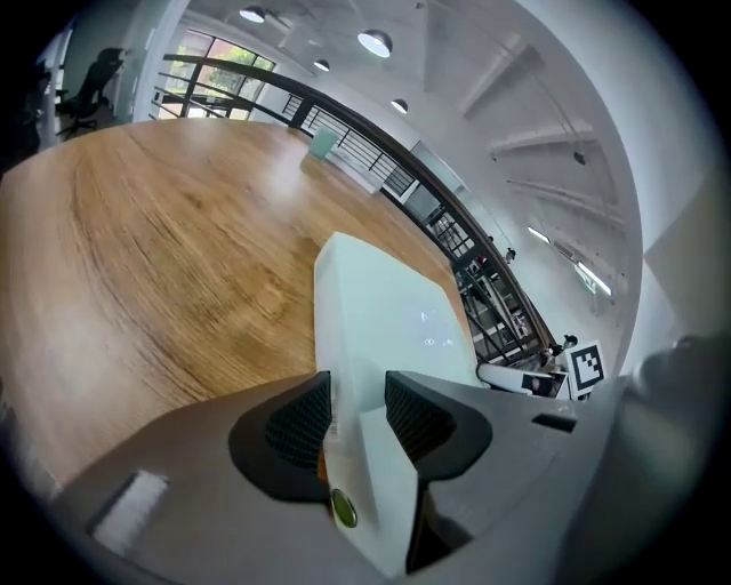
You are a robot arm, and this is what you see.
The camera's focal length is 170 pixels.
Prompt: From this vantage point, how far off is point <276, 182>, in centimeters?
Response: I'd estimate 27.1 cm.

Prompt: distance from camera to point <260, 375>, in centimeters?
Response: Looks like 11.1 cm.

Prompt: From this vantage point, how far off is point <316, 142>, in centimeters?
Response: The camera is 44.9 cm from point <316, 142>.

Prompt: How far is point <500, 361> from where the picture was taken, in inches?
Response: Approximately 57.4 in.

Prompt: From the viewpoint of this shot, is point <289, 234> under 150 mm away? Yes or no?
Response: no

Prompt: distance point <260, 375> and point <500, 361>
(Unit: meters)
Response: Around 2.161 m, point to point.

